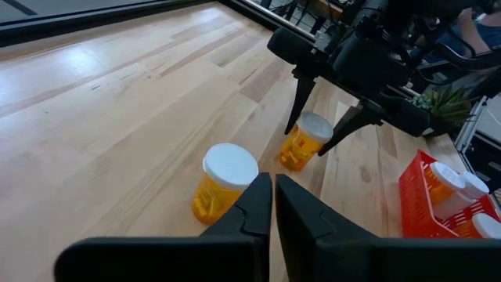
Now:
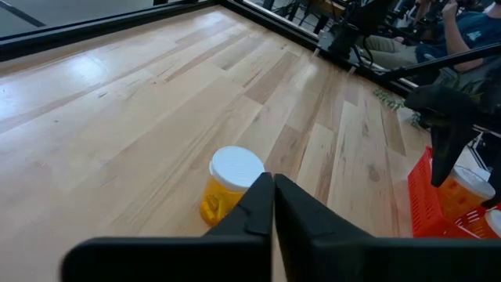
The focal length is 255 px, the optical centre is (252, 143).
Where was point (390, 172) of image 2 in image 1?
[381, 174]
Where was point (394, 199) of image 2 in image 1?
[384, 200]
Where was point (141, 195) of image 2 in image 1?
[132, 190]
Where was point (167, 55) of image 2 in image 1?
[162, 49]
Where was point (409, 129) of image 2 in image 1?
[401, 132]
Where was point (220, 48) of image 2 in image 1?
[216, 44]
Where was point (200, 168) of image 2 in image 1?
[193, 165]
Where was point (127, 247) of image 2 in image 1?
on the gripper
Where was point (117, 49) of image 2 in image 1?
[111, 42]
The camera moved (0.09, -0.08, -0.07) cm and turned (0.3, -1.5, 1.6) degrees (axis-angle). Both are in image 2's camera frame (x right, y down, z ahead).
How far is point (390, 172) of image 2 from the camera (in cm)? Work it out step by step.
Match in image 1: (381, 174)
Lens distortion: small
Without the rotation = (381, 174) rotated by (-0.3, 1.5, -1.6) degrees = (390, 172)
Parallax in x = 390 - 390 = 0 px, too small to triangulate
Depth by eye ≈ 39.7 cm
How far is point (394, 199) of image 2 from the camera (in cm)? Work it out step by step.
Match in image 1: (384, 200)
Lens distortion: small
Without the rotation = (384, 200) rotated by (-0.3, 1.5, -1.6) degrees = (394, 198)
Parallax in y = 198 - 199 = -1 px, too small to triangulate
Depth by eye ≈ 35.2 cm
